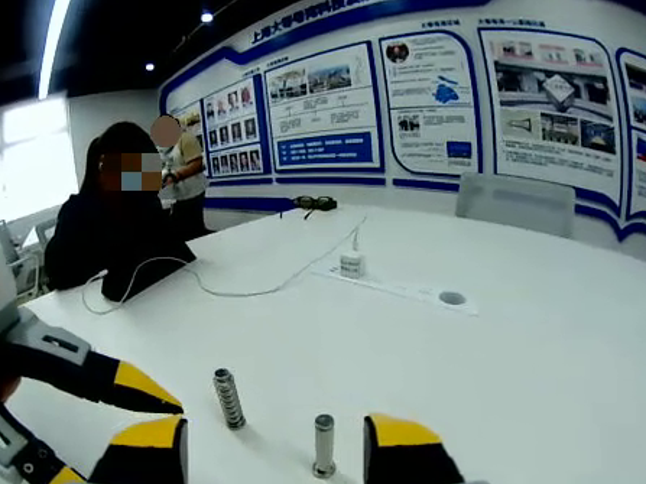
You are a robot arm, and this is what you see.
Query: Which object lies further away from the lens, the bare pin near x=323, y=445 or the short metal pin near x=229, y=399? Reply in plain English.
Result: the short metal pin
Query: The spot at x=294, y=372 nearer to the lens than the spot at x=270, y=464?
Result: No
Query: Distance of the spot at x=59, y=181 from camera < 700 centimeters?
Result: Yes
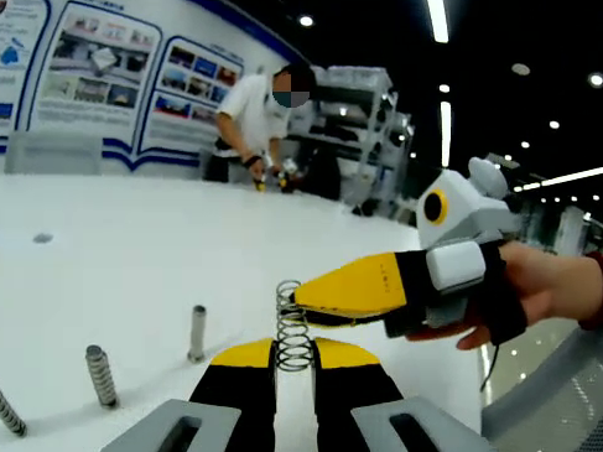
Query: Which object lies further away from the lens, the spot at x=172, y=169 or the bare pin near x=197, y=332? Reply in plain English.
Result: the spot at x=172, y=169
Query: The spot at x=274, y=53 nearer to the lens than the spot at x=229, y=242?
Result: No
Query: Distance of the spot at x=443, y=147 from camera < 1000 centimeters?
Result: Yes
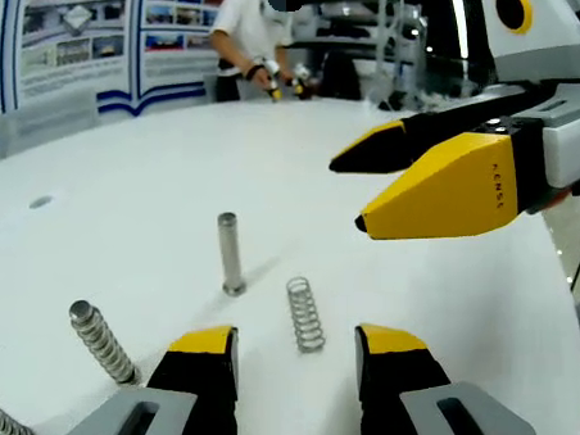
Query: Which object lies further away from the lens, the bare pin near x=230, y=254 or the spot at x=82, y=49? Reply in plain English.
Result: the spot at x=82, y=49
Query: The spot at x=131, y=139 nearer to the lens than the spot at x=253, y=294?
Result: No
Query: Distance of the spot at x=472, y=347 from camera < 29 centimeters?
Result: Yes
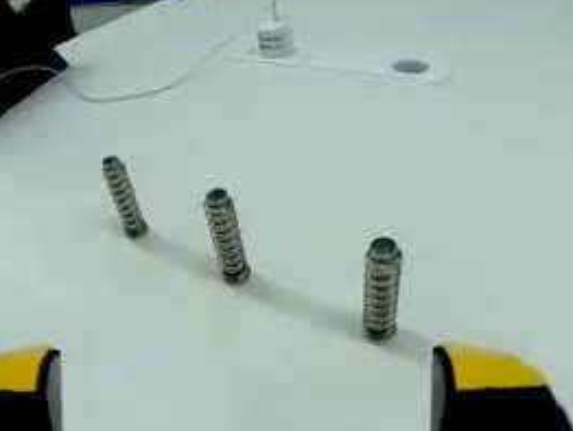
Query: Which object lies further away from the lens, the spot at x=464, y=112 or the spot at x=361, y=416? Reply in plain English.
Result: the spot at x=464, y=112
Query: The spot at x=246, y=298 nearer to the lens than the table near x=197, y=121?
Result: Yes
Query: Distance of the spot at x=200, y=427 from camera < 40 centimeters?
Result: Yes
